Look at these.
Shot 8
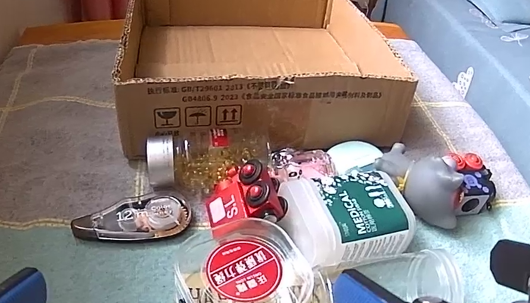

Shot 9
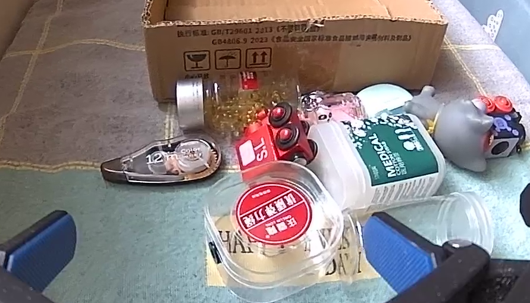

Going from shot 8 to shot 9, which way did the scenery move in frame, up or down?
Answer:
up
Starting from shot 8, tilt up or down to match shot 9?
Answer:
down
